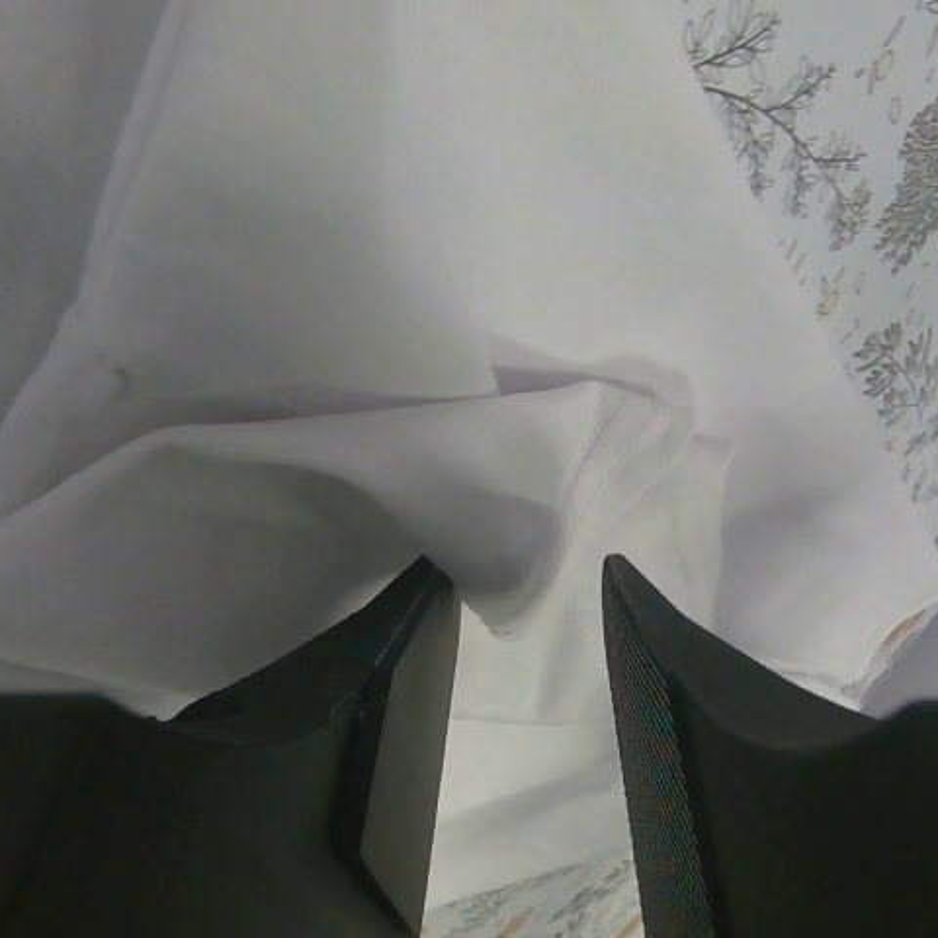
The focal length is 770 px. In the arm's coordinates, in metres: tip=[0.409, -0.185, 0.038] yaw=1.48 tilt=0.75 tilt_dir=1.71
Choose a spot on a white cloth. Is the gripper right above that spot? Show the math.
White cloth: at (436, 288)
Going straight down, the gripper lands at: (524, 568)
Gap right in the picture ≈ -0.004 m
Gap up in the picture ≈ 0.056 m
Picture right, in the arm's axes = (cos(yaw), sin(yaw)) = (cos(1.48), sin(1.48)) = (0.091, 0.996)
Picture up, in the arm's axes = (-sin(yaw), cos(yaw)) = (-0.996, 0.091)
Move = gap right * picture right + gap up * picture up = -0.004 * (0.091, 0.996) + 0.056 * (-0.996, 0.091) = (-0.056, 0.001) m
Target = tip + move = (0.409, -0.185) + (-0.056, 0.001) = (0.353, -0.184) m
Distance to move = sqrt((-0.056)^2 + 0.001^2) = 0.056 m
Lined up (within 0.02 m)? 0.056 >= 0.02, so no
